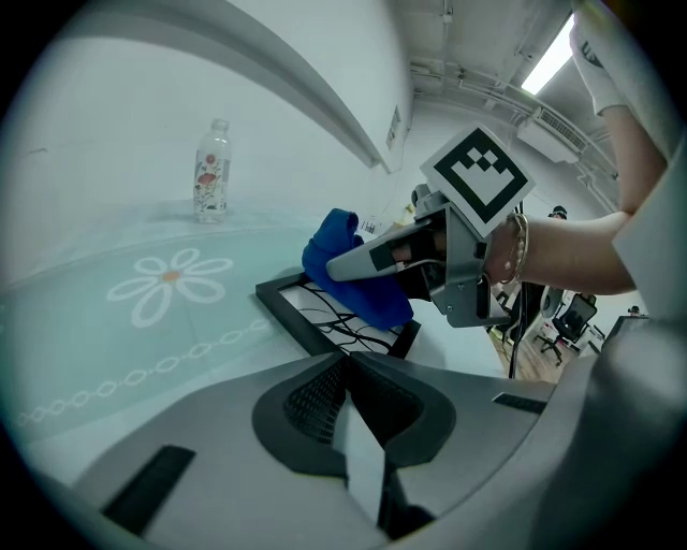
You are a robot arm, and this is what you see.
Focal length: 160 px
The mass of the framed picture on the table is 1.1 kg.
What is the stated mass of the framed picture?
1.1 kg
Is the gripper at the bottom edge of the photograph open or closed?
It appears closed.
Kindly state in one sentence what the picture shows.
The picture shows a person using a gripper device to hold a blue cloth over a framed picture on a table.
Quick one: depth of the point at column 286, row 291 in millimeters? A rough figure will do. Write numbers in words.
one hundred seventy millimetres
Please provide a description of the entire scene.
A hand-held gripper bearing a black-and-white marker presses a blue cloth against a dark-framed picture on a table with a pale green, flower-patterned covering. A clear decorated bottle stands farther back on the table, near a white wall. An office chair and ceiling fixtures are visible in the background on the right.
